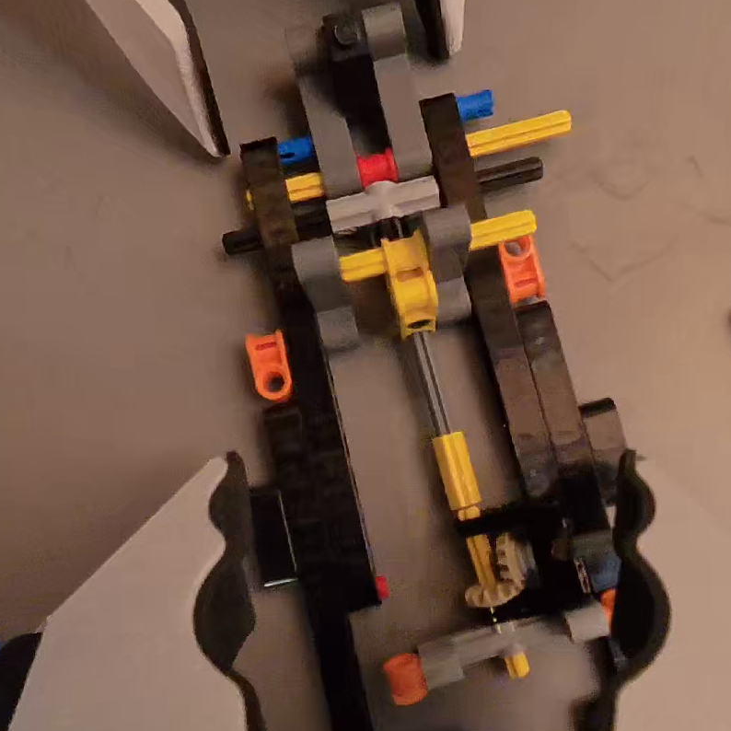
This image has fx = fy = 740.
Checking: how far is the point at (498, 398) from my camera right now? Tell me briefly.
That's 16.3 cm.
Checking: how far is the point at (40, 466) from my camera right now? Tell me briefly.
That's 17.4 cm.
Checking: how far is the point at (161, 249) from my camera right now? Tell me briefly.
That's 18.2 cm.
Checking: how far is the point at (329, 443) from my camera right now? Tell me briefly.
That's 16.1 cm.
